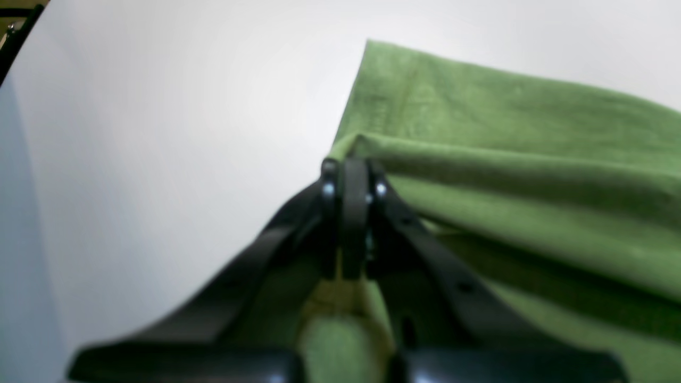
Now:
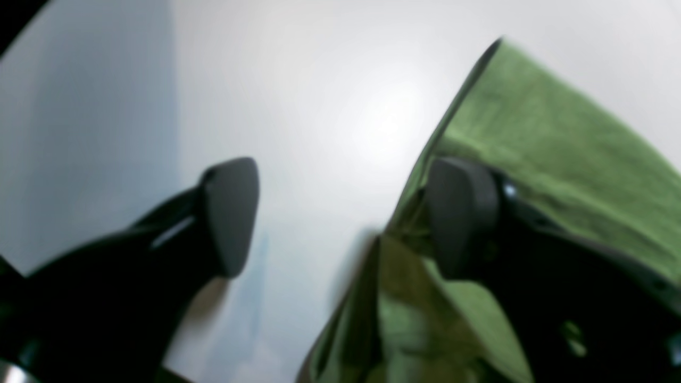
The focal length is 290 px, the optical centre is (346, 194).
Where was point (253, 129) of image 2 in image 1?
[114, 239]
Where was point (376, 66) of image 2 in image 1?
[228, 126]
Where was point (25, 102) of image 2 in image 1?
out of view
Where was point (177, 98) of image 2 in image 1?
[42, 232]
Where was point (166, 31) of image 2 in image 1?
[26, 168]
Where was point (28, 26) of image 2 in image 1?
out of view
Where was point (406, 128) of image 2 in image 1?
[269, 183]
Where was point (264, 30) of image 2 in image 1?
[113, 131]
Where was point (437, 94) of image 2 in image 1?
[298, 132]
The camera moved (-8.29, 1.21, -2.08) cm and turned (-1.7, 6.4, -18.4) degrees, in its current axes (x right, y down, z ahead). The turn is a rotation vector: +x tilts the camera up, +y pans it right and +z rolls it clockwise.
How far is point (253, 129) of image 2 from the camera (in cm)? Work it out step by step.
Match in image 1: (114, 239)
Lens distortion: small
With the camera's turn undone = (114, 239) rotated by (1.7, -6.4, 18.4) degrees = (55, 146)
Parallax in x = 55 - 253 = -198 px
Pixels from centre = 55 - 346 = -291 px
Depth = (focal length · move right - pixels from centre · move ahead) / parallax = (290 · (-8.29) - (-291) · (-2.08)) / (-198) = (-2404.1 - 605.28) / (-198) = -3009.38 / (-198) = 15.2 cm
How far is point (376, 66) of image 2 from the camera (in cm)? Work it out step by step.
Match in image 1: (228, 126)
Lens distortion: small
With the camera's turn undone = (228, 126) rotated by (1.7, -6.4, 18.4) degrees = (219, 72)
Parallax in x = 219 - 376 = -157 px
Pixels from centre = 219 - 346 = -127 px
Depth = (focal length · move right - pixels from centre · move ahead) / parallax = (290 · (-8.29) - (-127) · (-2.08)) / (-157) = (-2404.1 - 264.16) / (-157) = -2668.26 / (-157) = 17.0 cm
